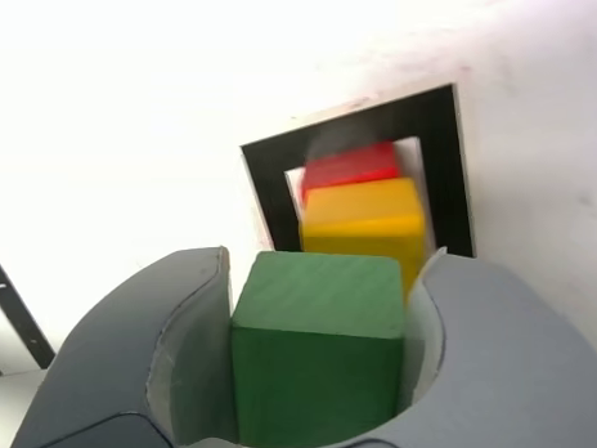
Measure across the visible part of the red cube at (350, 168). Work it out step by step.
Physical size ≈ 4.1 cm
Edge pixels: (301, 181), (397, 157)
Size in the image = √((397 − 301)² + (181 − 157)²) = 99 px
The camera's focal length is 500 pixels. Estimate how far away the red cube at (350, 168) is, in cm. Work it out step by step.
Depth = focal length × physical size ÷ size in the image = 500 × 4.1 ÷ 99 = 20.7 cm
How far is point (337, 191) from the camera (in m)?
0.202
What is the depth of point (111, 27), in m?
0.226
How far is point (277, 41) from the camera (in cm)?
21.6
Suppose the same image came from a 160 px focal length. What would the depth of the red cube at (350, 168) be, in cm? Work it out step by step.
Depth = focal length × physical size ÷ size in the image = 160 × 4.1 ÷ 99 = 6.6 cm
